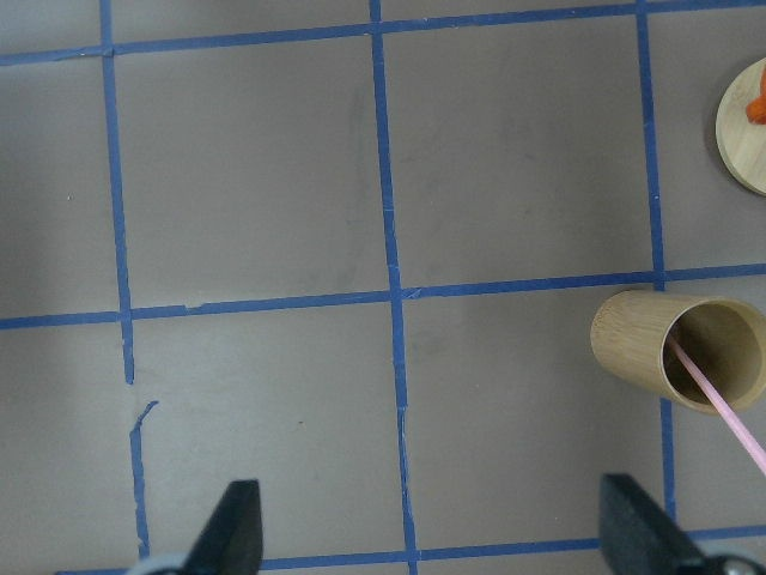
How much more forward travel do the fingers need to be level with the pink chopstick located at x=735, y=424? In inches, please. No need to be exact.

That'd be 8 in.

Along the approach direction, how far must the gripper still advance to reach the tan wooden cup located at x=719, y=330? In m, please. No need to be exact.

Estimated 0.27 m.

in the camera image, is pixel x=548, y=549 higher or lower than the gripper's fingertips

Pixel x=548, y=549 is lower in the camera image.

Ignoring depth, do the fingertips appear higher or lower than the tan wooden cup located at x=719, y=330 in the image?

In the image, the fingertips appear lower than the tan wooden cup located at x=719, y=330.

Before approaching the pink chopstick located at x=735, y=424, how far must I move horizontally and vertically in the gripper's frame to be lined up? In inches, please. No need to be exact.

The sideways and vertical offset from the gripper's axis to the pink chopstick located at x=735, y=424 is 8 in to the right and 2 in down.

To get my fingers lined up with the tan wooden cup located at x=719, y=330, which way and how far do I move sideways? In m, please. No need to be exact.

It's 0.24 m to the right.

